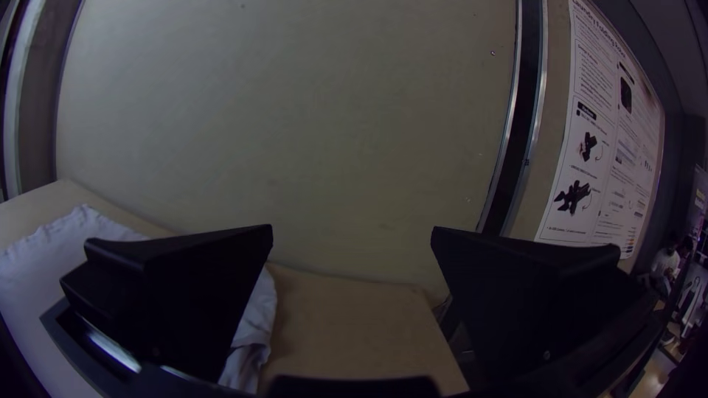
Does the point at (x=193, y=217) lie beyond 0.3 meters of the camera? yes
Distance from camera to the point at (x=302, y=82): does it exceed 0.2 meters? yes
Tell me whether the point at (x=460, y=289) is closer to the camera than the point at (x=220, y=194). yes
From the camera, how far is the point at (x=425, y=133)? approximately 0.520 meters
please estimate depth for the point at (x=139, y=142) approximately 0.482 meters
